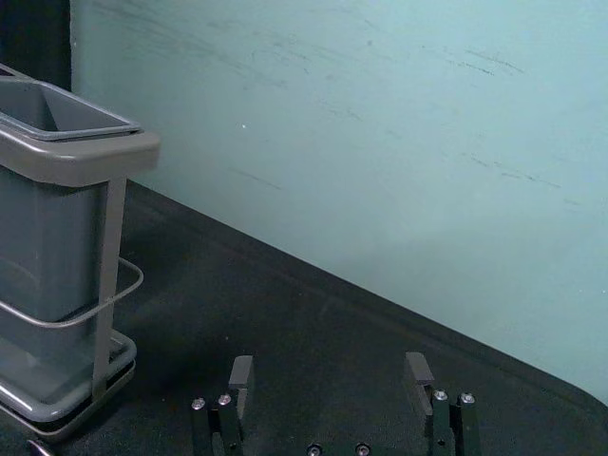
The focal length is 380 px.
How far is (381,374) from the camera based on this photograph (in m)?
0.316

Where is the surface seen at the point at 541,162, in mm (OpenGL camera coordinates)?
(379, 105, -590)

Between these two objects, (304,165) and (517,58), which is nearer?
(517,58)

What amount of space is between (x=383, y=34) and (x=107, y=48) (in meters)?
0.554

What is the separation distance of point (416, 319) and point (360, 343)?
0.092m

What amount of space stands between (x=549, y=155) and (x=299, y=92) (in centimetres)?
42.3

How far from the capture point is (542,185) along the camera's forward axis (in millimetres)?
601

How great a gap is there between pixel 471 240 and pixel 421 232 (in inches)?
3.46

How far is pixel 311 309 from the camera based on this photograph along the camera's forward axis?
1.191 ft

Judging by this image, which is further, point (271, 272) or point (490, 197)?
point (490, 197)

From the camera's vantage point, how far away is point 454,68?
582 millimetres

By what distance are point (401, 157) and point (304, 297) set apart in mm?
380

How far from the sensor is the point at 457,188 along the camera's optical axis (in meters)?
0.644

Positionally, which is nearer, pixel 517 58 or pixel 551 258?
pixel 517 58

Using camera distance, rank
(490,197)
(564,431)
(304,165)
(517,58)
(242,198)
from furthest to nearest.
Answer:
(242,198), (304,165), (490,197), (517,58), (564,431)

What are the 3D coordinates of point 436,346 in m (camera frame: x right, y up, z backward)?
(0.132, -0.116, -0.369)

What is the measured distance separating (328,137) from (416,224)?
228 millimetres

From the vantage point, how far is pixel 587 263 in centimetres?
62.1

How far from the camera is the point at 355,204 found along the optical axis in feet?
2.334

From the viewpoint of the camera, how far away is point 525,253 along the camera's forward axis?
0.647 m

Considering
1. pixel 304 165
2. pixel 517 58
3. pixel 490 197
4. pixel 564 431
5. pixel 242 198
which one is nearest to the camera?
pixel 564 431

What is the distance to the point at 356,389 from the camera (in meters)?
0.297

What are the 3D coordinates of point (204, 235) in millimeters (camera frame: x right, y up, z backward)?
(-106, -7, -404)
